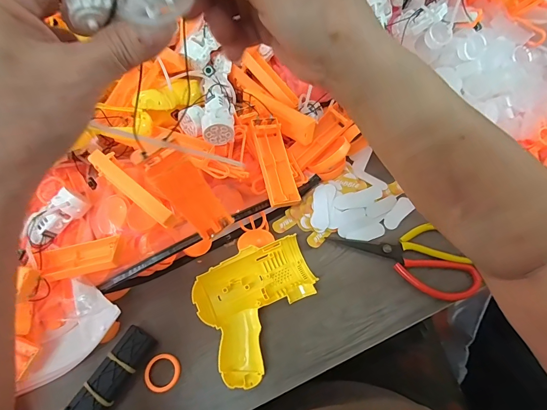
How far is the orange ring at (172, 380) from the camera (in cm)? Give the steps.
Opposite edges: (162, 353), (162, 393)
Real size ≈ 4.2 cm
Apparent size = 393 − 353 = 40 px
Focal length ≈ 320 px
Distance = focal length × real size / apparent size = 320 × 4.2 / 40 = 33.6 cm
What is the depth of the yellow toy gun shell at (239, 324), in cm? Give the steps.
Opposite edges: (210, 267), (256, 386)
Real size ≈ 13.9 cm
Apparent size = √((256 − 210)² + (386 − 267)²) = 128 px
Distance = focal length × real size / apparent size = 320 × 13.9 / 128 = 34.8 cm
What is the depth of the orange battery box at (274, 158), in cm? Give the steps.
Opposite edges: (262, 119), (287, 205)
Real size ≈ 10.5 cm
Apparent size = √((287 − 262)² + (205 − 119)²) = 90 px
Distance = focal length × real size / apparent size = 320 × 10.5 / 90 = 37.3 cm
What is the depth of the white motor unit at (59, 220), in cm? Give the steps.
Opposite edges: (28, 242), (80, 196)
Real size ≈ 7.7 cm
Apparent size = √((80 − 28)² + (242 − 196)²) = 69 px
Distance = focal length × real size / apparent size = 320 × 7.7 / 69 = 35.7 cm
